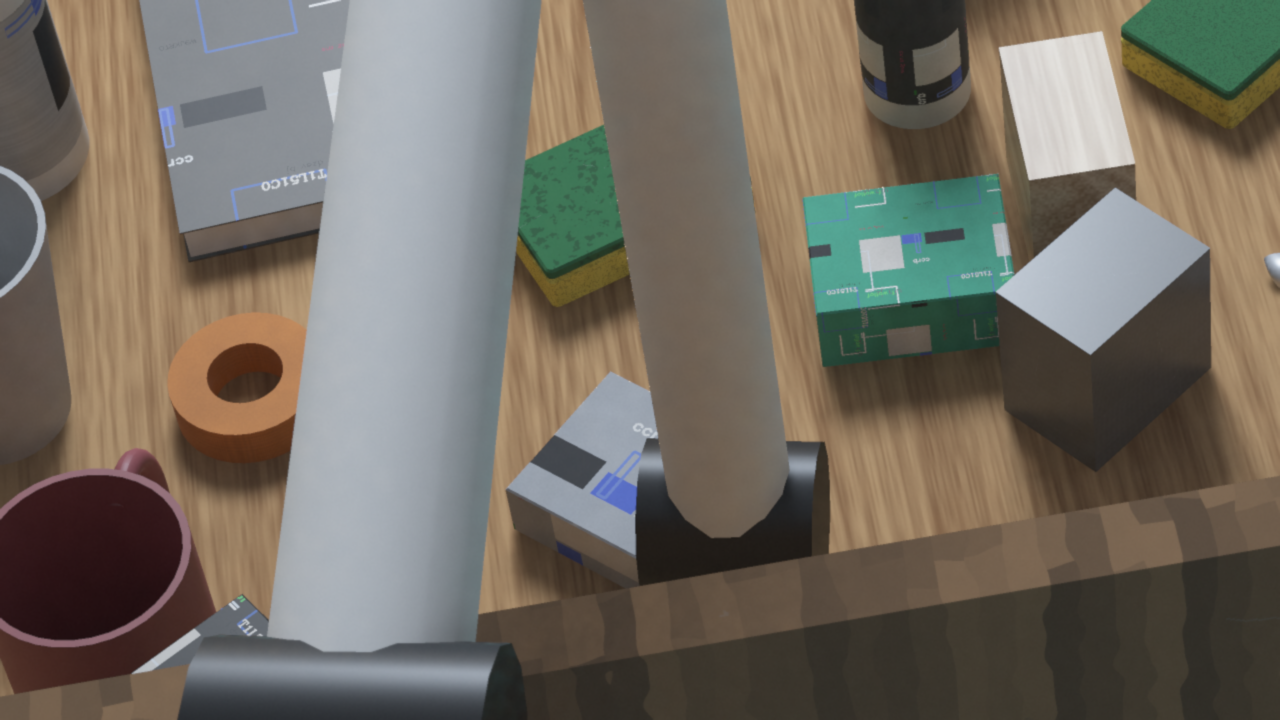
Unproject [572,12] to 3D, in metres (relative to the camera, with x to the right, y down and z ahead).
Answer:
(-0.030, -0.154, 1.884)

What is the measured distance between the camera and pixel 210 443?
5.699 feet

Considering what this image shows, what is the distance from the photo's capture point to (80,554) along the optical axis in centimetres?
163.5

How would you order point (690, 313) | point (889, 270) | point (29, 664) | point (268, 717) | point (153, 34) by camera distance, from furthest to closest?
point (153, 34) > point (889, 270) > point (29, 664) > point (690, 313) > point (268, 717)

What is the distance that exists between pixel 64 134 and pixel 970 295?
0.408 meters

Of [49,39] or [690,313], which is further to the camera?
[49,39]

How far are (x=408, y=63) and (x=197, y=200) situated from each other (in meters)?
0.865

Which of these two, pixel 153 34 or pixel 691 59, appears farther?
pixel 153 34

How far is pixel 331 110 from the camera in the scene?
6.023ft

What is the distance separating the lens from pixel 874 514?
168.9 centimetres

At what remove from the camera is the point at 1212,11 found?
180.8 cm

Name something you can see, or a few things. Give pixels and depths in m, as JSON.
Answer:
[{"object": "block", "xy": [1105, 329], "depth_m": 1.640}, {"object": "box", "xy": [907, 268], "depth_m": 1.723}]

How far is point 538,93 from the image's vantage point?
1855 millimetres

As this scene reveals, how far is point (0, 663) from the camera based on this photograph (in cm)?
169.1

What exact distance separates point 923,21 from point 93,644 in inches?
17.96

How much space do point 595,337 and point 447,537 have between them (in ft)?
2.824

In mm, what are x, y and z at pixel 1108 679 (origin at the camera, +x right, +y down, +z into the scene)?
(113, 77, 1022)

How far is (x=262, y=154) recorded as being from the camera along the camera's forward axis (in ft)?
5.984
